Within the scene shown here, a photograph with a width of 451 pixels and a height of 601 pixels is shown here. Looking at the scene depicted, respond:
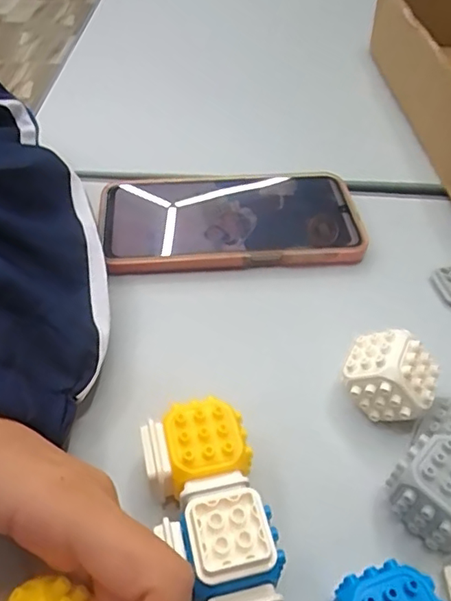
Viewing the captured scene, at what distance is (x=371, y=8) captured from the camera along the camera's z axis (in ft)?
1.719

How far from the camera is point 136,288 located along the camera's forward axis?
1.031 feet

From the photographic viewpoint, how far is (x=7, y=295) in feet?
0.789

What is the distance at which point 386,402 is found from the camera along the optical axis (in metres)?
0.240

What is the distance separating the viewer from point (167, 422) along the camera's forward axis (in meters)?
0.219

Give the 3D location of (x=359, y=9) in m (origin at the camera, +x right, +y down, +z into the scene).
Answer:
(0.143, -0.311, 0.551)

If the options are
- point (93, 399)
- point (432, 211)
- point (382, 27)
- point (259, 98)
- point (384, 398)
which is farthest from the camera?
point (259, 98)

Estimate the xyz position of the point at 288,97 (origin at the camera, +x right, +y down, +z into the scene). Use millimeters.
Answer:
(102, -329, 834)

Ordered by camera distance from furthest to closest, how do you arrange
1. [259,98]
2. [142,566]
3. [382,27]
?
[259,98], [382,27], [142,566]

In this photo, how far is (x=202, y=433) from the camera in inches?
8.41

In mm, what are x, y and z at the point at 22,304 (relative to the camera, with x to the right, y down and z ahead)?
(-96, 2, 242)

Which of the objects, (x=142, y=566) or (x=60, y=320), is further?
(x=60, y=320)

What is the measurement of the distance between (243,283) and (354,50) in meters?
0.392

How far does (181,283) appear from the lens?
32.0 cm

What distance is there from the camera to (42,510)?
15.7cm

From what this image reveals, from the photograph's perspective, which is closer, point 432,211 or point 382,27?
point 432,211

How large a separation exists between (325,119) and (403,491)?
0.638 metres

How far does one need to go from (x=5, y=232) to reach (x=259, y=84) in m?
0.813

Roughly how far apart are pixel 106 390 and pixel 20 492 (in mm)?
110

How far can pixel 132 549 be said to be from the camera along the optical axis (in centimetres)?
15.5

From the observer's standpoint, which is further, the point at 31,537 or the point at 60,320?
the point at 60,320

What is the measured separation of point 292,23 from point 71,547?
2.871 feet
